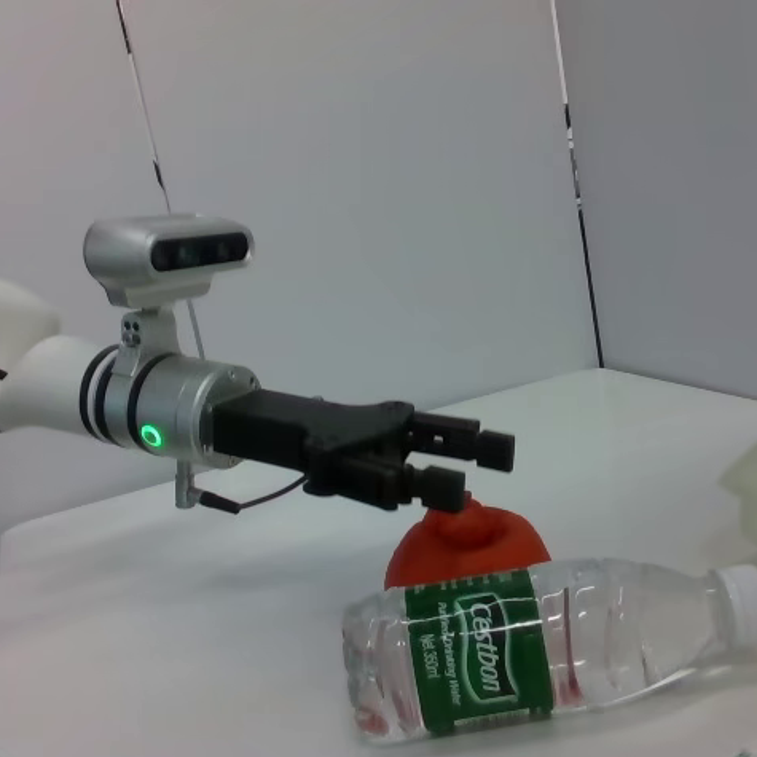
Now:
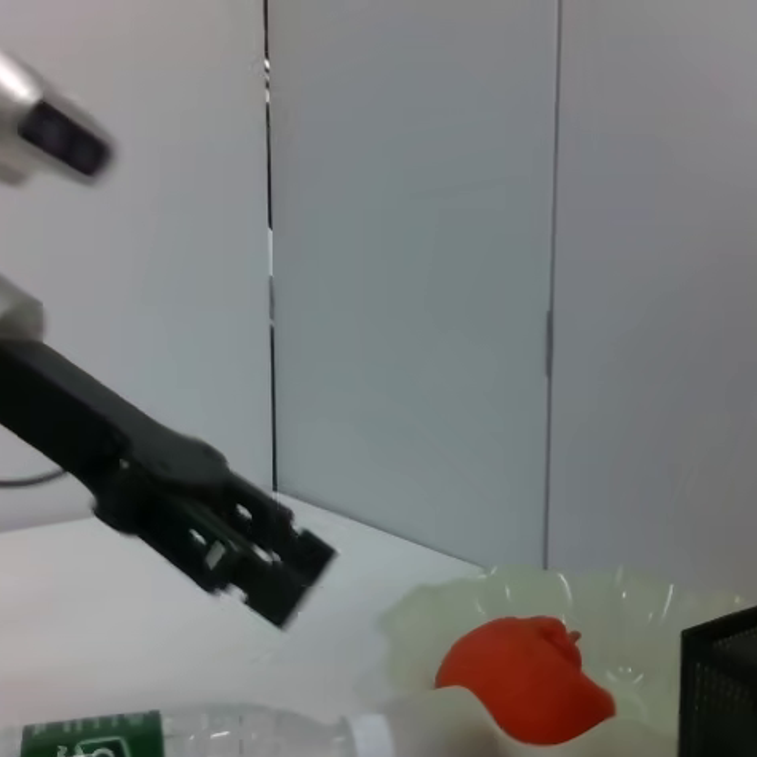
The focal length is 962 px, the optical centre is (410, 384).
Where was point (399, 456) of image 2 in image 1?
[724, 313]
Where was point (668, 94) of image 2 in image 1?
out of view
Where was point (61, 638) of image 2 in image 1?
hidden
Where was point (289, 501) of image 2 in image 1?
[610, 374]
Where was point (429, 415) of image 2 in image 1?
[754, 263]
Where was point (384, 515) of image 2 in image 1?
[715, 376]
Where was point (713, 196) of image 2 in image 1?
out of view
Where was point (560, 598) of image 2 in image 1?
out of view
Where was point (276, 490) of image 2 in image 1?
[595, 365]
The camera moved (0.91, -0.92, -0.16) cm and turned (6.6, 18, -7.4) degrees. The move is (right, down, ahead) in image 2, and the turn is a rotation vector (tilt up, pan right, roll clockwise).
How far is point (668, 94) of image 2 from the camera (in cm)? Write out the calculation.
Same point in image 1: out of view, so can't triangulate
Estimated depth ≈ 59.2 cm
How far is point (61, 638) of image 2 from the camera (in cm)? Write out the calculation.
Same point in image 1: hidden, so can't triangulate
Estimated depth ≈ 63.2 cm
